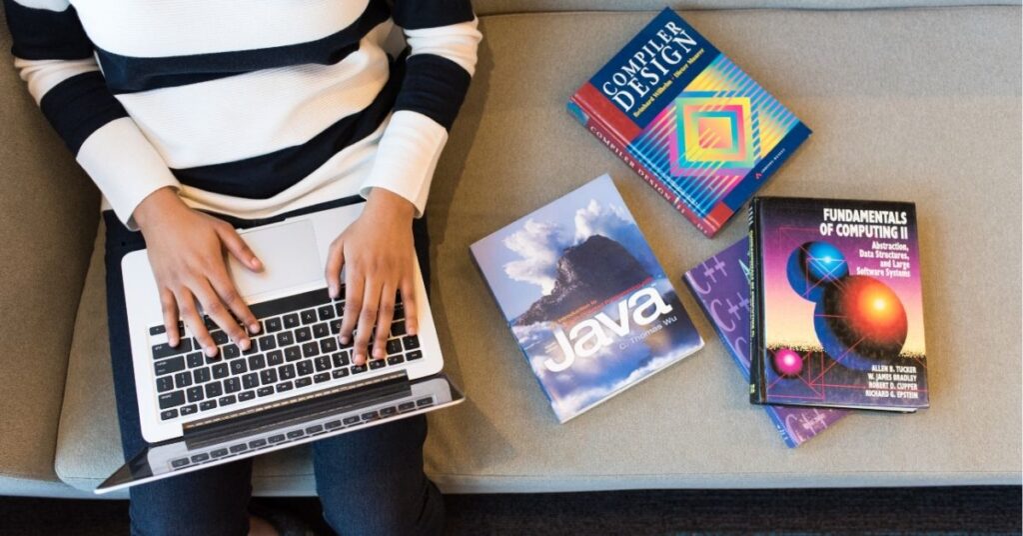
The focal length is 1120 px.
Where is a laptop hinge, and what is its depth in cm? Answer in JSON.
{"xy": [295, 407], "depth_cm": 116.1}
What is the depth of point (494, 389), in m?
1.29
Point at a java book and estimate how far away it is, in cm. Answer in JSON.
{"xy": [585, 298], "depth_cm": 130.7}
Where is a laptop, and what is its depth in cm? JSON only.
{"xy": [273, 365], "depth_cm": 117.1}
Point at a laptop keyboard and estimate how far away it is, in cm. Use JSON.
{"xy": [268, 357], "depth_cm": 117.4}
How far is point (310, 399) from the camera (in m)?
1.17
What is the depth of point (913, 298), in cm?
129.5
